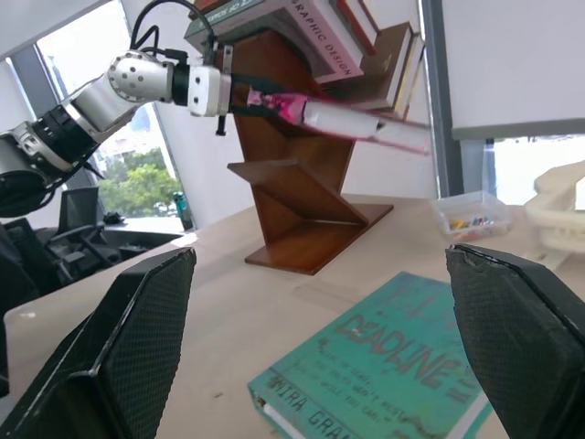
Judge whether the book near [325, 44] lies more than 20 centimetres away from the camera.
yep
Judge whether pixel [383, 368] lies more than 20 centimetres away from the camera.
yep
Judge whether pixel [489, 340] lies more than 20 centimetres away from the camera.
nope
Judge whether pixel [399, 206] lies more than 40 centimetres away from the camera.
yep
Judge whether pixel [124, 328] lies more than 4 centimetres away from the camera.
yep
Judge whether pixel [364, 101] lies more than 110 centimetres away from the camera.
nope
